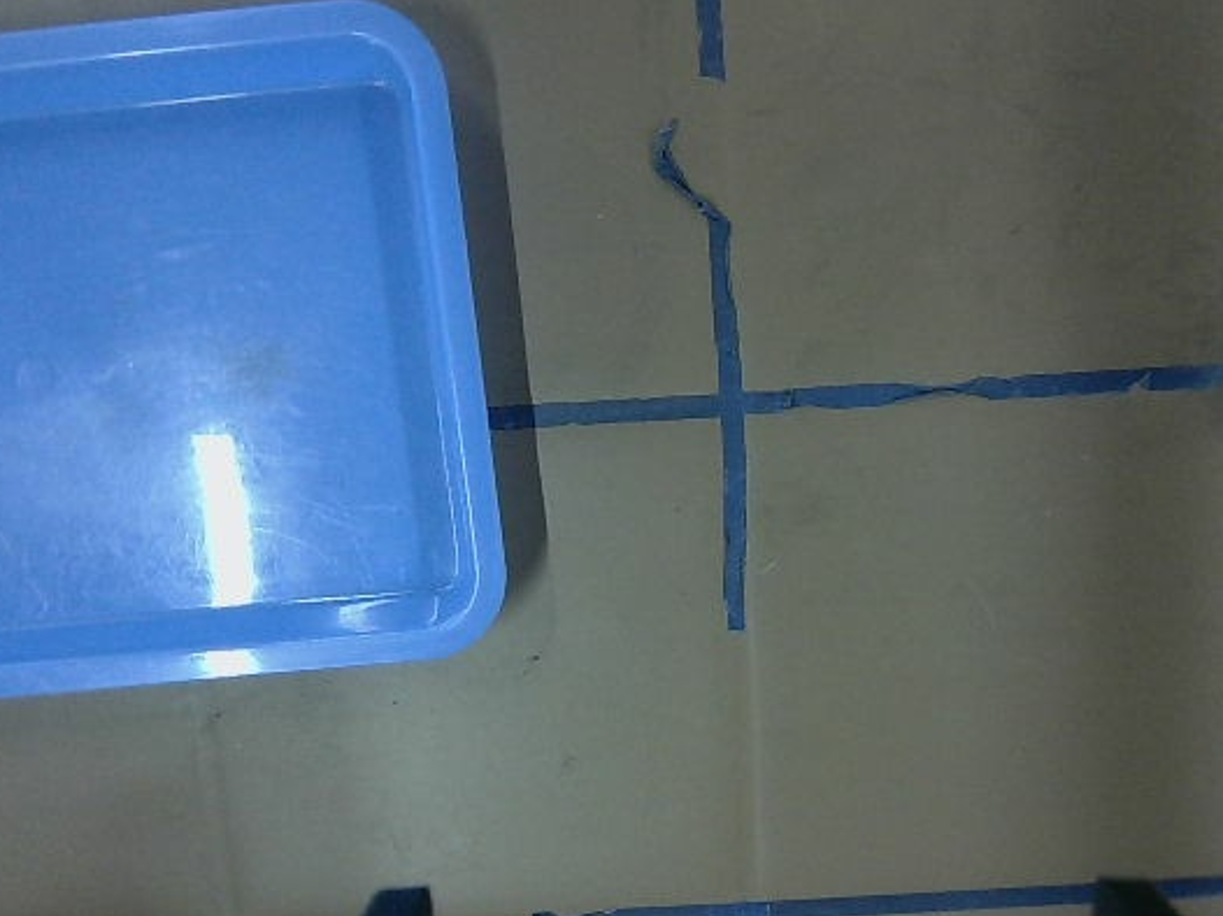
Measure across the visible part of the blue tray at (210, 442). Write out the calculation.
Real span ~ 26.3 cm
Edge pixels: (161, 18), (220, 676)
Span in pixels = sqrt((220 - 161)**2 + (676 - 18)**2) = 661 px
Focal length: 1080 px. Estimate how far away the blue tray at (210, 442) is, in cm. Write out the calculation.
Depth = focal length * real span / span in pixels = 1080 * 26.3 / 661 = 43.0 cm
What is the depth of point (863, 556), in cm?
48.1
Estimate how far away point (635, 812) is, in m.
0.50
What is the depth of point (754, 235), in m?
0.46
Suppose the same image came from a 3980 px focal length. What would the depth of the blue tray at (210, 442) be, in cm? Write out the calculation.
Depth = focal length * real span / span in pixels = 3980 * 26.3 / 661 = 158.4 cm
